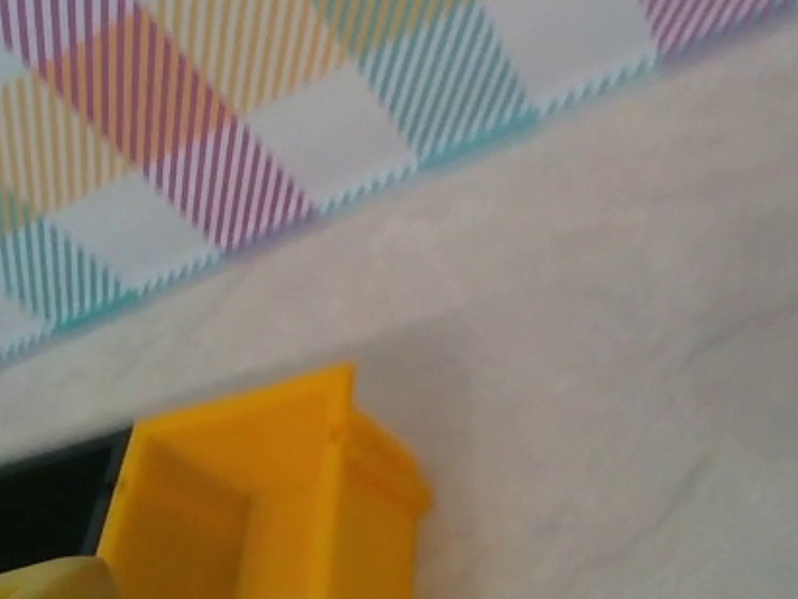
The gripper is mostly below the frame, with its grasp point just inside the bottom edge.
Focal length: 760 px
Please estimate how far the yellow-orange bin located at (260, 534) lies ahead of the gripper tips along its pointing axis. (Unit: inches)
8.9 inches
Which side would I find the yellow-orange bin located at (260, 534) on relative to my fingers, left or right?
Left
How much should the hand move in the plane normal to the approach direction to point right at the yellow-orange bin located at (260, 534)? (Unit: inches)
Left 4.5 inches; down 7.8 inches
